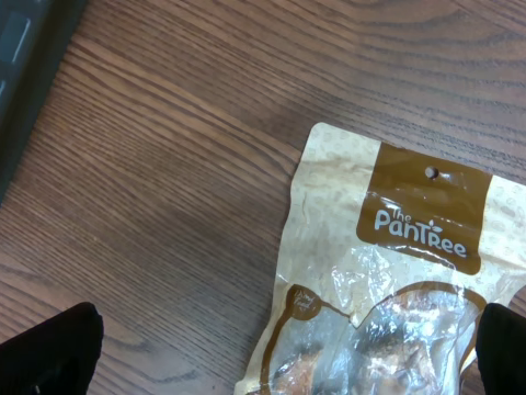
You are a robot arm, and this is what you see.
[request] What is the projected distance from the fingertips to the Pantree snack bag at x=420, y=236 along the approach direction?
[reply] 9.8 centimetres.
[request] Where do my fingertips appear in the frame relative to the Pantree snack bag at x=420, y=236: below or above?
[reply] Below.
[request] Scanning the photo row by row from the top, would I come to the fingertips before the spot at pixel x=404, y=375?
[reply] Yes.
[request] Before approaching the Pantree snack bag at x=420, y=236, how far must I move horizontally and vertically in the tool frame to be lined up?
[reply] 7.6 centimetres right, 3.4 centimetres down.
